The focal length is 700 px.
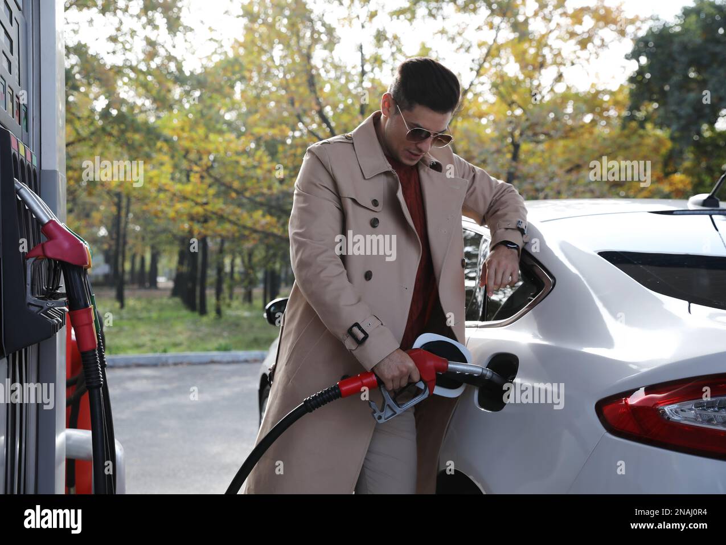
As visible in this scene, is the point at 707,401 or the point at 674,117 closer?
the point at 707,401

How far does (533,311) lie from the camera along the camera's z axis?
2201 millimetres

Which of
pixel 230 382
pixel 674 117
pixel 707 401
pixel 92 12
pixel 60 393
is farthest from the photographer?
pixel 674 117

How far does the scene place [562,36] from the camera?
378 inches

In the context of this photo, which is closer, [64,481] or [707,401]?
[707,401]

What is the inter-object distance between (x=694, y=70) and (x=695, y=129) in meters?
1.30

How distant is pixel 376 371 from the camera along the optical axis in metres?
2.08

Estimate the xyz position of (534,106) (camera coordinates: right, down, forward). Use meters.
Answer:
(2.43, -2.33, 9.83)

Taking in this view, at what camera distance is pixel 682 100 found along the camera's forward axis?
1379cm

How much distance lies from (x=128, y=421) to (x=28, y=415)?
488 centimetres

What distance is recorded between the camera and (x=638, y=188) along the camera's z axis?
12193 millimetres

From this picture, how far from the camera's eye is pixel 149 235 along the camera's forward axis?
86.4 feet

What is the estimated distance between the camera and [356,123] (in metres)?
9.81

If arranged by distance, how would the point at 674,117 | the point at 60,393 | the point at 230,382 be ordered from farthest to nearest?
the point at 674,117 → the point at 230,382 → the point at 60,393

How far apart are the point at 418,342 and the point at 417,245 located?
0.35m

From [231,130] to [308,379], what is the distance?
11438 millimetres

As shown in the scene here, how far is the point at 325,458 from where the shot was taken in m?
2.24

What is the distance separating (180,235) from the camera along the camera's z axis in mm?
19801

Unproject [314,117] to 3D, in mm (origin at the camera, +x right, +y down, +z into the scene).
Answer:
(-692, -2210, 9979)

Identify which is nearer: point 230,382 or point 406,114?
point 406,114

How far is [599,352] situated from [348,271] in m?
0.81

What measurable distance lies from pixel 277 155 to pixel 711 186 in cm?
1088

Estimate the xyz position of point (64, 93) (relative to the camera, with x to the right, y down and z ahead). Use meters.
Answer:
(-0.88, -0.53, 2.05)
